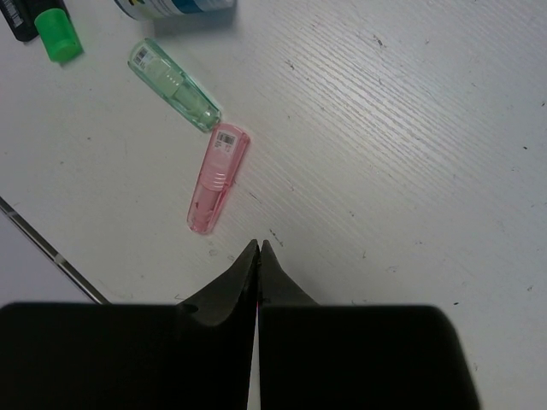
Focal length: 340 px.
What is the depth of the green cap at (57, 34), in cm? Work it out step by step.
Real size ≈ 2.5 cm
Edge pixels: (43, 41), (73, 28)
Size in the image = sqrt((73 - 43)^2 + (41 - 28)^2) = 33 px
Depth = focal length * real size / size in the image = 340 * 2.5 / 33 = 25.8 cm
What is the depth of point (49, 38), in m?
0.260
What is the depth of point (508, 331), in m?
0.224
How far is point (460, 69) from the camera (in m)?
0.216
